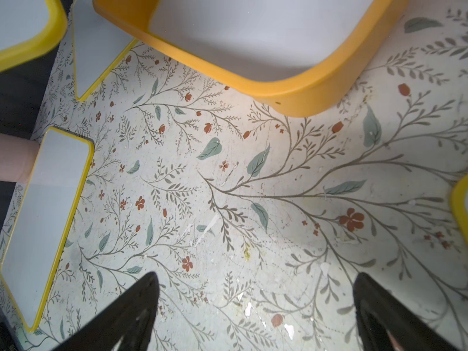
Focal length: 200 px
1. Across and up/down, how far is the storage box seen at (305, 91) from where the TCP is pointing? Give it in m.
right 0.024, up 0.077
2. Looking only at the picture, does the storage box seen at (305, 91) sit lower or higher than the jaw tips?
higher
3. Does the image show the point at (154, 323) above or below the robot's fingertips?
below
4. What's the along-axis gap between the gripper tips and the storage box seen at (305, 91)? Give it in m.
0.049
